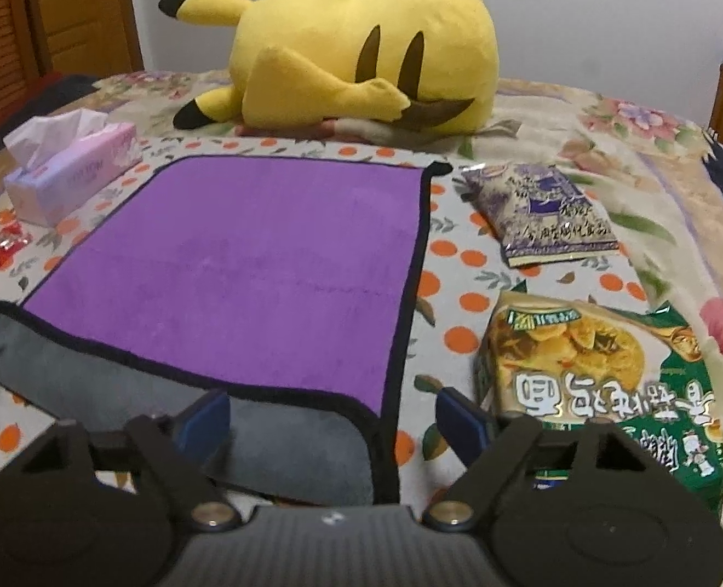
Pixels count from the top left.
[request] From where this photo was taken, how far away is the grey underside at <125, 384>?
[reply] 19 cm
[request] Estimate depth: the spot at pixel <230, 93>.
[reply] 58 cm
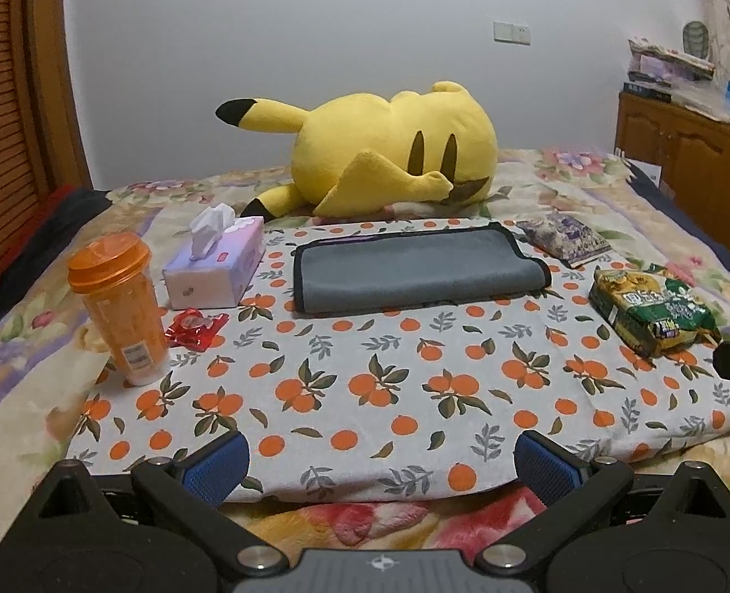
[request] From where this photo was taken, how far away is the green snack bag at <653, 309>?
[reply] 37 cm
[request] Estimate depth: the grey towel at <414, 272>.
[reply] 49 cm
